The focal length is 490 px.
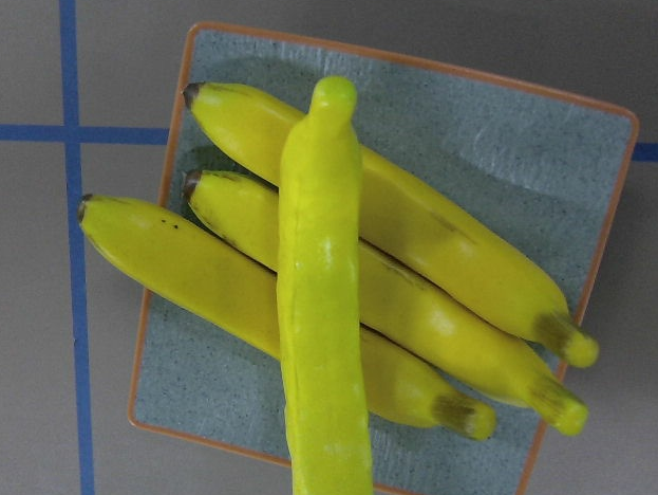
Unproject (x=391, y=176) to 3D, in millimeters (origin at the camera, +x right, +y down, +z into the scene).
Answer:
(29, -33, 227)

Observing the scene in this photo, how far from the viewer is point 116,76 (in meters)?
0.300

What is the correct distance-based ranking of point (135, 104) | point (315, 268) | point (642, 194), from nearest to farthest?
point (315, 268) < point (642, 194) < point (135, 104)

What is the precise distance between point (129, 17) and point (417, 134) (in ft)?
0.628

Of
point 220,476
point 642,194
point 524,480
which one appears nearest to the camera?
point 524,480

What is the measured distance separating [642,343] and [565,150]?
14.6 cm

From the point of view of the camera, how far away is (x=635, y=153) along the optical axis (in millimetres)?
274

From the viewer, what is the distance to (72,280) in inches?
12.68

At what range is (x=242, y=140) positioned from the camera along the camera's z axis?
0.225 meters

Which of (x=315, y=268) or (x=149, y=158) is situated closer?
(x=315, y=268)

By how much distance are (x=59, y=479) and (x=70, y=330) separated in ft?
0.366

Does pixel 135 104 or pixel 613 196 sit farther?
pixel 135 104

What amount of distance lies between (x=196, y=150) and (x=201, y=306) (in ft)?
0.254

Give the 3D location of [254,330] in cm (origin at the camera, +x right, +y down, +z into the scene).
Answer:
(-3.6, 4.0, 23.5)

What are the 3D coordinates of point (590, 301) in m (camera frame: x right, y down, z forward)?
(0.155, 0.032, 0.290)

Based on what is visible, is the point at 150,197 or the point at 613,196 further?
the point at 150,197

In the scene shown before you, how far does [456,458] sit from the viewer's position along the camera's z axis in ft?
0.831

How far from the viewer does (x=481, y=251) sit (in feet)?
0.703

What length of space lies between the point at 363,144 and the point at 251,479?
233mm

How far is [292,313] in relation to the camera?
0.162 m

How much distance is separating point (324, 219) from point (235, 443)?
6.44 inches

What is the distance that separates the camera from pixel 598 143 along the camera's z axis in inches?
8.54

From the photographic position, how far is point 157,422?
0.258m
